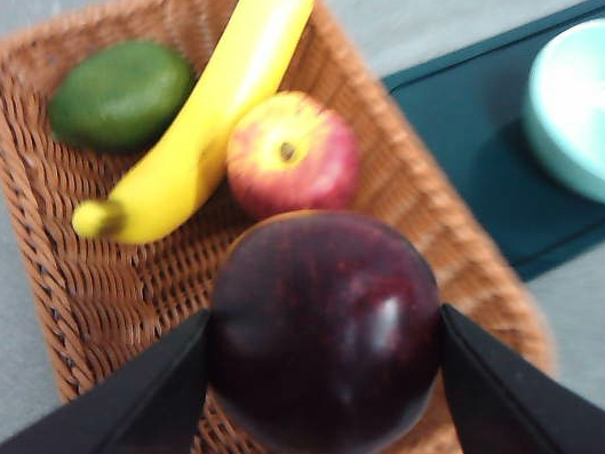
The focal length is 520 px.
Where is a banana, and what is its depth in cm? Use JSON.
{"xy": [211, 110], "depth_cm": 28.3}
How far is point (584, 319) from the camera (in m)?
0.30
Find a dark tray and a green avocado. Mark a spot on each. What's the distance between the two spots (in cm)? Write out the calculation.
Dark tray: at (466, 168), depth ≈ 34.0 cm
Green avocado: at (120, 93), depth ≈ 28.4 cm
Gap in the image plane ≈ 20.7 cm
Depth gap = 34.0 - 28.4 = 5.6 cm
Distance = √(gap in the image plane² + depth gap²) = √(20.7² + 5.6²) = 21.4 cm
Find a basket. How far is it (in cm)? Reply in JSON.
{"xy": [33, 253], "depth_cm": 24.1}
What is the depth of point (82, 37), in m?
0.30
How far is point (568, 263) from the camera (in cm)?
31.7
